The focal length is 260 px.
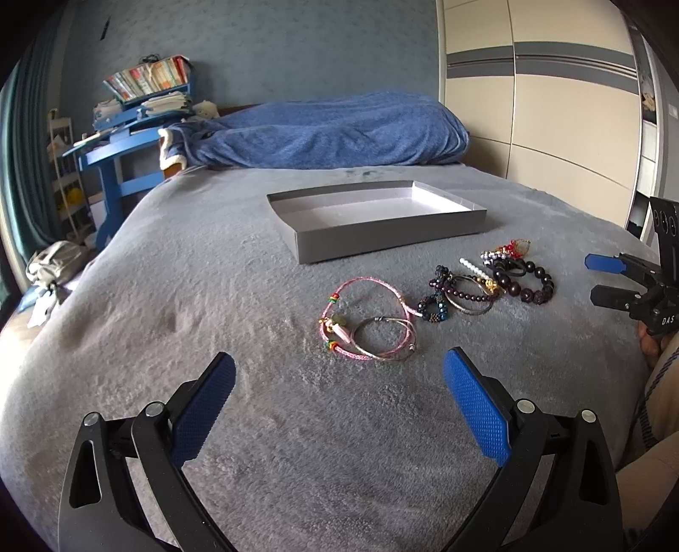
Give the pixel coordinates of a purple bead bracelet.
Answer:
(465,297)

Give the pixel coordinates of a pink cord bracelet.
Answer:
(360,297)

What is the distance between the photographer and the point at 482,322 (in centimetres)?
18.7

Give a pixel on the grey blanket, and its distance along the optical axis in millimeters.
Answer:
(169, 272), 250 millimeters

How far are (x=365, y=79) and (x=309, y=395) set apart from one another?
207.9cm

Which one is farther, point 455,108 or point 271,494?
point 455,108

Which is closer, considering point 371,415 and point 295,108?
point 371,415

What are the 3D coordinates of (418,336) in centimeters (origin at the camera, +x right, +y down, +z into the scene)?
(5.6, 4.0, 17.9)

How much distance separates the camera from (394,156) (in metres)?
1.003

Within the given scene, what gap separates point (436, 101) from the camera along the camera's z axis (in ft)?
3.494

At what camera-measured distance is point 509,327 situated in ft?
0.583

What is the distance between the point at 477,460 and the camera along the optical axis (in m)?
0.093

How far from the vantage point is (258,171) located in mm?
847

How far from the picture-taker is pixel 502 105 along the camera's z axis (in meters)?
1.179

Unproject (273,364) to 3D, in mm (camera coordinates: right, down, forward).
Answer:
(-42, 53, 157)

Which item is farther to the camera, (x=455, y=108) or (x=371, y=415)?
(x=455, y=108)

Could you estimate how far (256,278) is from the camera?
0.245 m

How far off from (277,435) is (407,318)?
12.8 cm

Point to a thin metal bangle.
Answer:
[384,337]

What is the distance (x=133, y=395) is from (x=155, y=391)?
0.018 m

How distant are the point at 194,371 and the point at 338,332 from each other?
10.3cm
